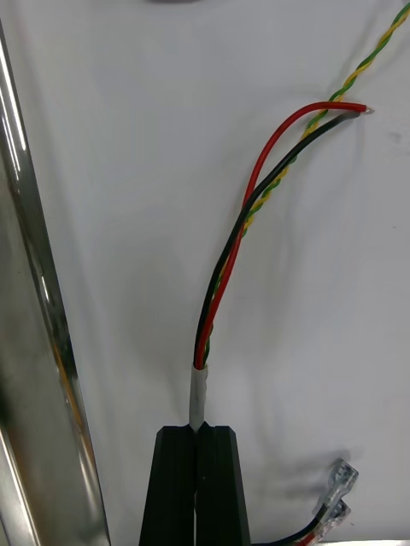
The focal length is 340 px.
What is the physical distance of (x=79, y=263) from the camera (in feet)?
0.381

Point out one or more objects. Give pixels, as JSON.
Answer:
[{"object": "cable", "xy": [245, 209]}]

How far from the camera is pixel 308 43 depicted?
0.096 metres

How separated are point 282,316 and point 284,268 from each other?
17 mm

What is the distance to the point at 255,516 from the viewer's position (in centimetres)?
13.8

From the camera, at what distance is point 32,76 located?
102mm

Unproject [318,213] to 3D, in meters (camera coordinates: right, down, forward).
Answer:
(0.039, -0.019, 0.108)

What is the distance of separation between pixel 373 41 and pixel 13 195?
11.6 centimetres

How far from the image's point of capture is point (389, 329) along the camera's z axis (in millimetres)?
116

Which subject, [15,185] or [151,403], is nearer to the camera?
[15,185]

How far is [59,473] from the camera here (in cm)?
11.9

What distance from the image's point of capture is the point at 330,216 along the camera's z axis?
0.108m

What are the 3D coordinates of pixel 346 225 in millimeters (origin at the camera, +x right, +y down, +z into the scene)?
(48, -15, 108)

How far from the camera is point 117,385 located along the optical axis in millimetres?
127

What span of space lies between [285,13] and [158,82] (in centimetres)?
4.1

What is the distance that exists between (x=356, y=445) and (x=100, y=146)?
5.58 inches

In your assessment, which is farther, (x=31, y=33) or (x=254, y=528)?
(x=254, y=528)
